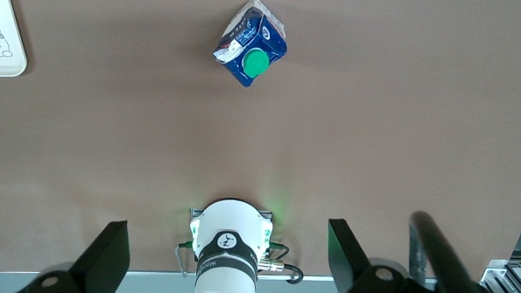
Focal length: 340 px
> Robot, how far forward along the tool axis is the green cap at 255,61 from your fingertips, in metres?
About 0.269 m.
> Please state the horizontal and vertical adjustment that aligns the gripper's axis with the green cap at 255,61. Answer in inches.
0.7 in right / 3.1 in up.
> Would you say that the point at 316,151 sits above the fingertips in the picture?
Yes.
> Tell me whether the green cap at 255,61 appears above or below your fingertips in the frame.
Above.
